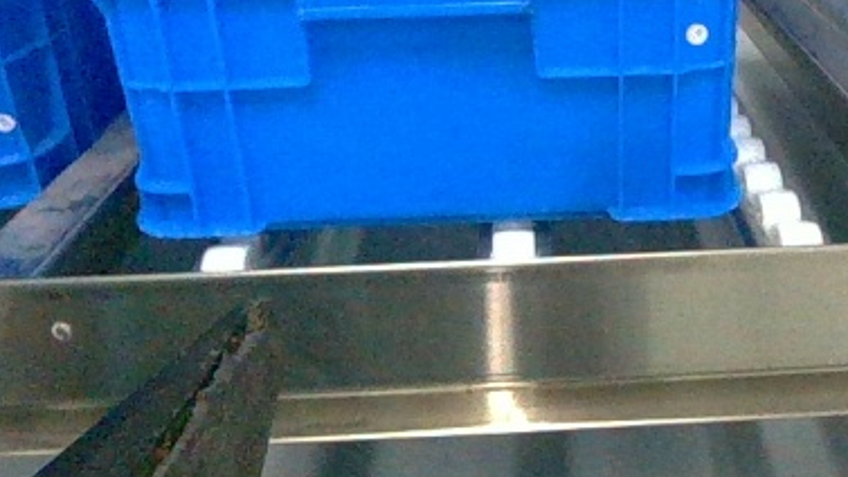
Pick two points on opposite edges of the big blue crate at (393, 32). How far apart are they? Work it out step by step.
Real size ≈ 29.7 cm
Edges: (113, 42), (733, 20)
Size in the image = √((733 − 113)² + (42 − 20)²) = 620 px
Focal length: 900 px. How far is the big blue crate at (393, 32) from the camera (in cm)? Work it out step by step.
Distance = focal length × real size / size in the image = 900 × 29.7 / 620 = 43.1 cm
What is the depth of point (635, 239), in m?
0.492
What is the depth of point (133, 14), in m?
0.421
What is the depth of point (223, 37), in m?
0.425
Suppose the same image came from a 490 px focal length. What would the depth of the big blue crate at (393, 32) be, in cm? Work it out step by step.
Distance = focal length × real size / size in the image = 490 × 29.7 / 620 = 23.5 cm
